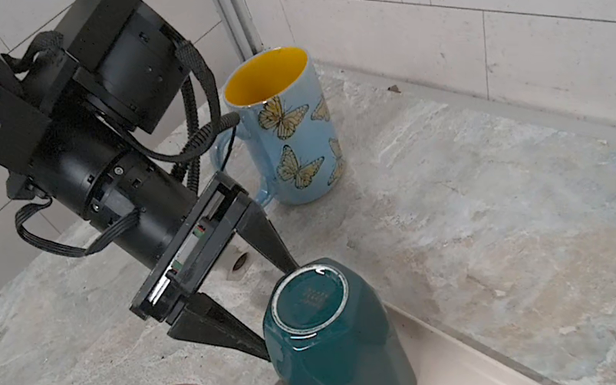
Q1. Can you tell me whether the butterfly mug near [283, 126] or the spot at pixel [402, 138] is closer to the camera? Format: JSON
A1. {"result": "butterfly mug near [283, 126]"}

Q2. i need the depth for the spot at pixel [557, 353]
(in centimeters) Format: JSON
A2. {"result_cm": 33.6}

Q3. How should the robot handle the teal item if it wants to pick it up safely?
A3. Grip it gently but firmly by its sides and lift slowly, since it looks smooth and could slip or chip.

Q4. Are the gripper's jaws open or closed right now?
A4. Open

Q5. Please determine how far apart the spot at pixel [322, 248] and the butterfly mug near [283, 126] are. (in centimeters) Format: JSON
A5. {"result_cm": 10.8}

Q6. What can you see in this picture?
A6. A black robot arm with a gripper, a light blue mug with butterflies and a yellow inside, and an upside-down teal cup, all at a marbled grey counter by a tiled wall.

